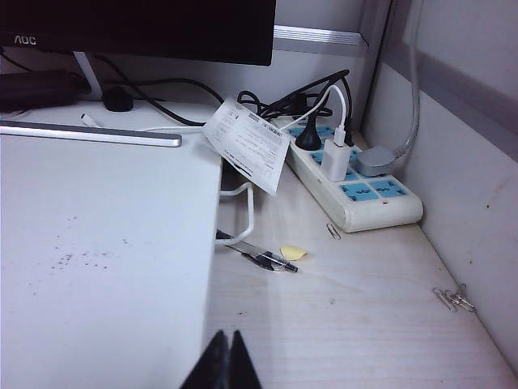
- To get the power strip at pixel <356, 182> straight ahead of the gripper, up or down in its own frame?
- Down
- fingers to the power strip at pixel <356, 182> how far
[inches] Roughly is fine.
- Approx. 14 inches
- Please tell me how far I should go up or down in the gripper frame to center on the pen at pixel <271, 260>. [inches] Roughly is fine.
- Down: 6 inches
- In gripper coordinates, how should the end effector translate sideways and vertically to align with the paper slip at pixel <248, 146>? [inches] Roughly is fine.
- Left: 1 inch and down: 4 inches
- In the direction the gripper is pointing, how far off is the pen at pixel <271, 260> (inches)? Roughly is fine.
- Approx. 8 inches
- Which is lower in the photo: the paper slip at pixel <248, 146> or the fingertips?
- The fingertips
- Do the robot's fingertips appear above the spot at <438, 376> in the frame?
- Yes
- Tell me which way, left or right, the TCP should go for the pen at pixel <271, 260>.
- Right
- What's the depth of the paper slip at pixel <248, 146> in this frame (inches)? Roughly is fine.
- Approx. 17 inches
